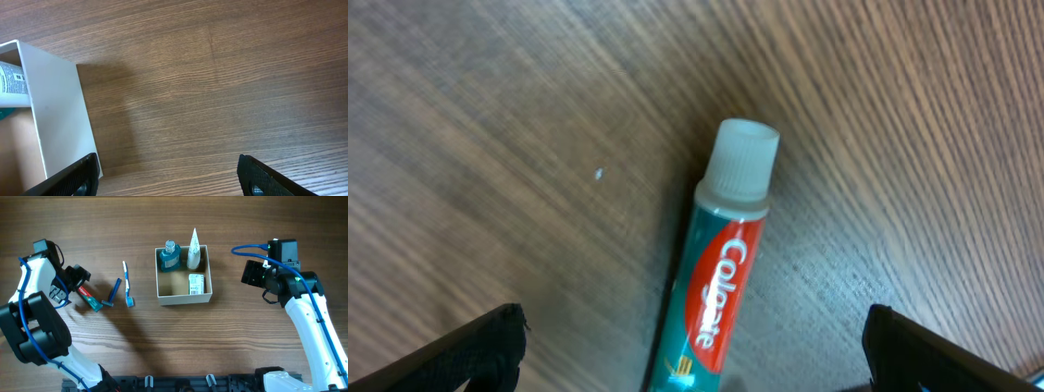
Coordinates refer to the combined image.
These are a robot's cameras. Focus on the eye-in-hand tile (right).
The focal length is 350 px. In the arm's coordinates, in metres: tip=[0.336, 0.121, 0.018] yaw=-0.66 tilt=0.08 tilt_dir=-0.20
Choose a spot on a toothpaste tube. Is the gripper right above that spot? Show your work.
Toothpaste tube: pixel (720, 273)
Where the gripper would land: (690, 288)
Error right in the picture ≈ 0.009 m
Error up in the picture ≈ 0.007 m
Picture right, in the arm's axes = (cos(yaw), sin(yaw)) = (cos(-0.66), sin(-0.66)) = (0.790, -0.613)
Picture up, in the arm's axes = (-sin(yaw), cos(yaw)) = (0.613, 0.790)
Move = error right · picture right + error up · picture up = 0.009 · (0.790, -0.613) + 0.007 · (0.613, 0.790) = (0.011, 0.000) m
Goal = tip + move = (0.336, 0.121) + (0.011, 0.000) = (0.347, 0.121) m
Distance to move = √(0.011² + 0.000²) = 0.011 m
Lined up (within 0.02 m)? 0.011 < 0.02, so yes
